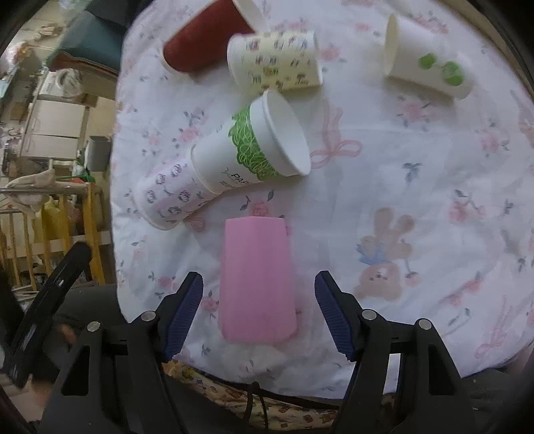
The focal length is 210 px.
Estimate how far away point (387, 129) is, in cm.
13.8
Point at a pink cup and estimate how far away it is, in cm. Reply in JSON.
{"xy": [256, 300], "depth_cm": 14.0}
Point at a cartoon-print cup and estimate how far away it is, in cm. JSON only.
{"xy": [282, 60], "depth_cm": 12.4}
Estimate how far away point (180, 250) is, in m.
0.230
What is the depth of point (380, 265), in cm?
14.6
